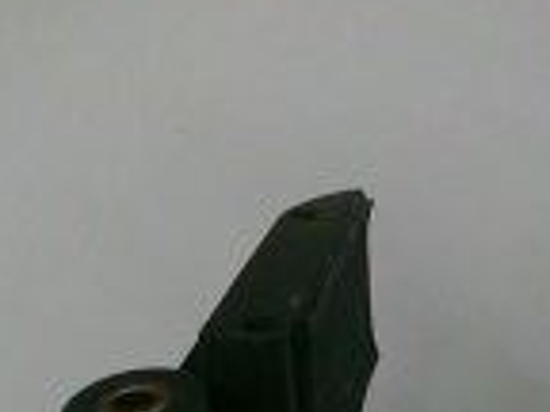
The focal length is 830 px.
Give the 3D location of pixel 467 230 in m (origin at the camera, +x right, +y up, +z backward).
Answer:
(0.038, -0.005, -0.162)

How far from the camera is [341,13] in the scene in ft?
0.671

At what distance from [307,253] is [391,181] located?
8.8 centimetres

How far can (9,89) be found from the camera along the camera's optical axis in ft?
0.669

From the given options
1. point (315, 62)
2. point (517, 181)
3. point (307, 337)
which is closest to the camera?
point (307, 337)

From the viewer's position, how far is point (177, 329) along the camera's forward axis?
162mm

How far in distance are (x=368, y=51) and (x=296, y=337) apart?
13.2 centimetres

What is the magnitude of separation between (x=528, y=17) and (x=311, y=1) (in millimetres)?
53

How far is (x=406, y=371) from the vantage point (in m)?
0.148

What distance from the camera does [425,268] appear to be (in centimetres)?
15.9

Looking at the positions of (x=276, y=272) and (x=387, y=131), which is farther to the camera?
(x=387, y=131)

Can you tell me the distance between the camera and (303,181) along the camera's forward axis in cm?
17.7

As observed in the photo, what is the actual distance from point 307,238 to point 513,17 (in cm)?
12.7

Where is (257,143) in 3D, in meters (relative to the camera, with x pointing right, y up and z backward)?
(-0.003, 0.013, -0.185)

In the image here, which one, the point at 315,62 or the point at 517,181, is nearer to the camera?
the point at 517,181

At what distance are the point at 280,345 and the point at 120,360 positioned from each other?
0.094 meters

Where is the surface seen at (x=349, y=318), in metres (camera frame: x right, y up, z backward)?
(0.008, -0.012, -0.090)

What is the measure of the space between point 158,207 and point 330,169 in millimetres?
35

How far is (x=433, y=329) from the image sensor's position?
0.497 feet

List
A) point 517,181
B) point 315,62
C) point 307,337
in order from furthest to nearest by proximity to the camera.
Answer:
point 315,62
point 517,181
point 307,337

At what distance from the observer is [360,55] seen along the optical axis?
0.196 meters

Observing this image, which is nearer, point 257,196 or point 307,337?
point 307,337

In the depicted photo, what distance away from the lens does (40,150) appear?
0.631 feet
